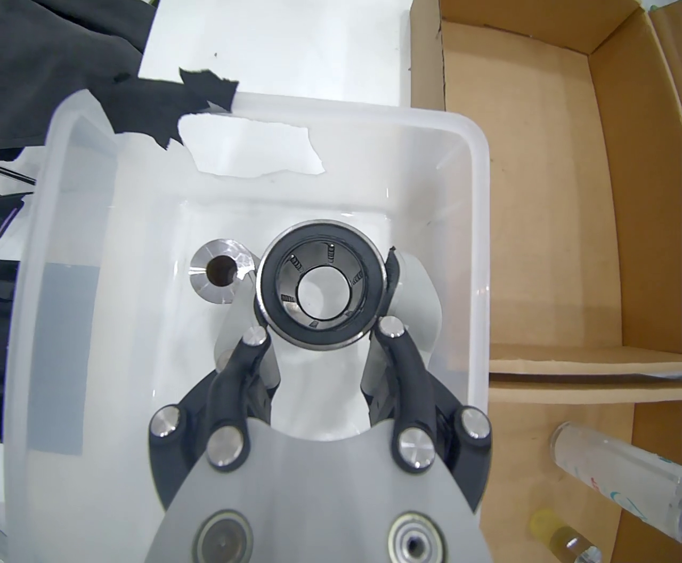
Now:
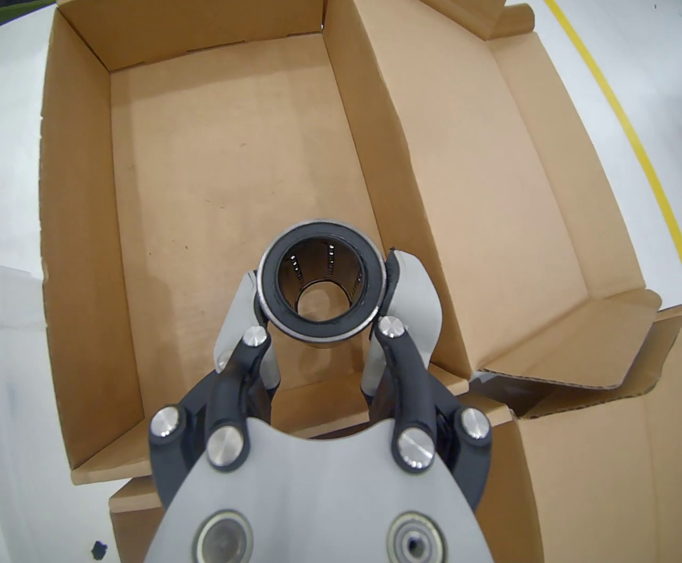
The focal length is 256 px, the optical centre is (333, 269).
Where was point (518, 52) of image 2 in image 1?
out of view
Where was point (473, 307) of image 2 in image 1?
out of view
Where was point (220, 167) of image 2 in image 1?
[506, 135]
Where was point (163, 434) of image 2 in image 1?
on the gripper
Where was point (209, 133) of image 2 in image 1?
[500, 103]
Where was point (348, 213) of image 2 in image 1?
[598, 212]
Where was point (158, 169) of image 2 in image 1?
hidden
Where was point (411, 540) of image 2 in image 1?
on the gripper
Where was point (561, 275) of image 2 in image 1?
out of view
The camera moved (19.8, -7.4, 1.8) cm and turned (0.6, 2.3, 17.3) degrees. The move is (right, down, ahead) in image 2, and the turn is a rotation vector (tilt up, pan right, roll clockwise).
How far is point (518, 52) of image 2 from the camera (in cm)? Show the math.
In image 1: out of view, so can't triangulate
Estimated depth ≈ 26.3 cm
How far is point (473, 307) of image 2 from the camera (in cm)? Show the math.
In image 1: out of view, so can't triangulate
Estimated depth ≈ 14.0 cm
